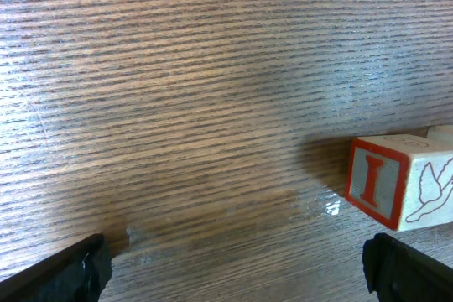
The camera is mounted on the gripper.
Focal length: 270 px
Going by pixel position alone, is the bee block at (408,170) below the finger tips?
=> no
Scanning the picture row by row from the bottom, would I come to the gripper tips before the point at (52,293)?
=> no
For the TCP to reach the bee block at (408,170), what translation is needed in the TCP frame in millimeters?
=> right 57, up 26, forward 9
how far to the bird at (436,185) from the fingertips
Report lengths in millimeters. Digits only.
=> 74
